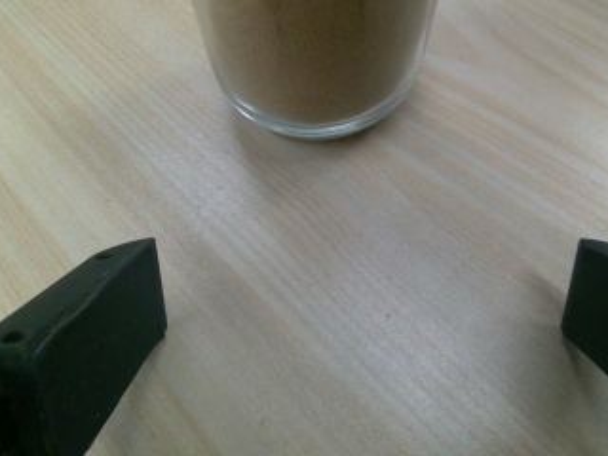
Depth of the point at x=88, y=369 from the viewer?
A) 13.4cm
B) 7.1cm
B
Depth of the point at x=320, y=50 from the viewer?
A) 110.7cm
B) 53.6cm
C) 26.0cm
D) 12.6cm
D
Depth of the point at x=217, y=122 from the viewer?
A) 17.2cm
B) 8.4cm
A
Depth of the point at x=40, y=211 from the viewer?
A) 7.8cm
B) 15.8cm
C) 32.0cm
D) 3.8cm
B
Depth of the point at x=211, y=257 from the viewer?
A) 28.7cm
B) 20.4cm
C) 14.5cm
C
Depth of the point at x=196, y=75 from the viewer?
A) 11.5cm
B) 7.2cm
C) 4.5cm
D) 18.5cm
D
